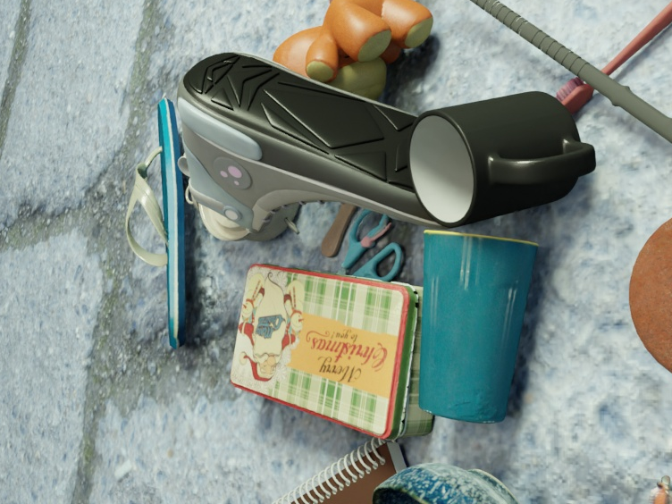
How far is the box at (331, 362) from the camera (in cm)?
67.0
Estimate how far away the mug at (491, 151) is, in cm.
53.5
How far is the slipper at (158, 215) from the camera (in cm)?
89.4
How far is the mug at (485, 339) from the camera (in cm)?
56.0
